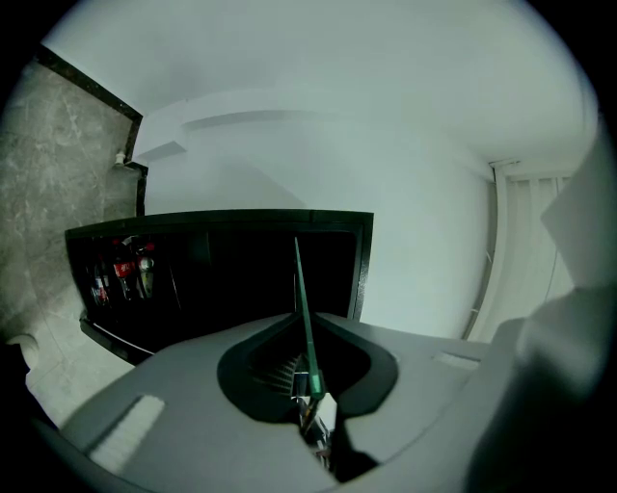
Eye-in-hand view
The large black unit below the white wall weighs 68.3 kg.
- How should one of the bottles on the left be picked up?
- Grip it gently but firmly around its body and lift it out without knocking the ones beside it.
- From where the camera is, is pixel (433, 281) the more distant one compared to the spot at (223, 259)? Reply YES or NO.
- YES.
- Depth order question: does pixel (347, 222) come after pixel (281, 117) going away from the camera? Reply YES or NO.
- NO.
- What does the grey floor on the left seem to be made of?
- It seems to be made of stone or ceramic tile.
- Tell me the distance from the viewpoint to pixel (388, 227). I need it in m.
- 0.671 meters.
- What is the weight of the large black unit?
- The large black unit weighs 68.3 kg.
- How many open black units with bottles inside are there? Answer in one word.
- One
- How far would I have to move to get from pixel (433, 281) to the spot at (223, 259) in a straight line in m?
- 1.200 meters.
